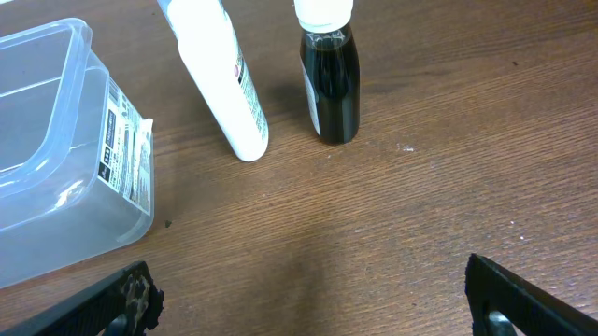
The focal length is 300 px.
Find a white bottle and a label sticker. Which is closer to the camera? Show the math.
White bottle: at (220, 79), depth ≈ 17.1 cm
Label sticker: at (123, 145), depth ≈ 20.5 cm
Depths: 17.1 < 20.5
Answer: white bottle
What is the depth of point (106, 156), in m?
0.180
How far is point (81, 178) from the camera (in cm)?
15.2
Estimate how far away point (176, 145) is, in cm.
26.0
